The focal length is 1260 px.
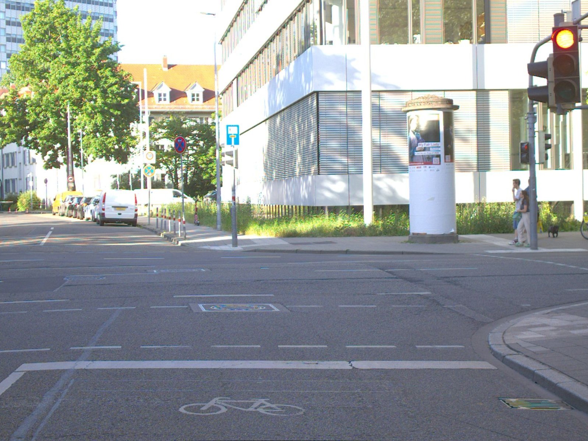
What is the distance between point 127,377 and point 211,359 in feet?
4.37

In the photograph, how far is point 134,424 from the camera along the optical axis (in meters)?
8.50

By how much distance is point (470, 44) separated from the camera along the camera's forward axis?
4753 centimetres

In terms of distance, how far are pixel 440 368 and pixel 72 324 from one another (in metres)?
5.30

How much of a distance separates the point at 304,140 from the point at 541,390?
143 feet

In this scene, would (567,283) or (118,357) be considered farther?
(567,283)

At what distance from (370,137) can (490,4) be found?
8.31 metres

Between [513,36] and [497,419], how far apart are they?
133ft

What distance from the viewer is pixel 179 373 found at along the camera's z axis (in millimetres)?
10946

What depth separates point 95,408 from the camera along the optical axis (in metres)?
9.12

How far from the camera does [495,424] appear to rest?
8.79 metres

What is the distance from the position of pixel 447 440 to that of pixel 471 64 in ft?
133

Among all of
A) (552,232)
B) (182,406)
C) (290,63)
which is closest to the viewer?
(182,406)

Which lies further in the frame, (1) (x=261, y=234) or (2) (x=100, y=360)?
(1) (x=261, y=234)

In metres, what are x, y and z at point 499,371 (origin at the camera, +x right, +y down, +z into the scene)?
(1.83, 1.34, 11.28)

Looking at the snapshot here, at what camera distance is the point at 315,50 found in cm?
5045

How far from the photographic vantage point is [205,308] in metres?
16.7

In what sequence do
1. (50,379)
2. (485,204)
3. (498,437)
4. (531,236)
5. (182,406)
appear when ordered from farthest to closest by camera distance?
(485,204) > (531,236) > (50,379) > (182,406) > (498,437)

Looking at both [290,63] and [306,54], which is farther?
[290,63]

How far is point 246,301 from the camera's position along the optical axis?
1769 centimetres

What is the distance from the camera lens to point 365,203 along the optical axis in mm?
47121

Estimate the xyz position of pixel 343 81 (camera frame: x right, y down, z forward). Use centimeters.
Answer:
(184, -517, 4693)

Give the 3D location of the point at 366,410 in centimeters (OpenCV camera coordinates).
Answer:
(54, 140, 936)
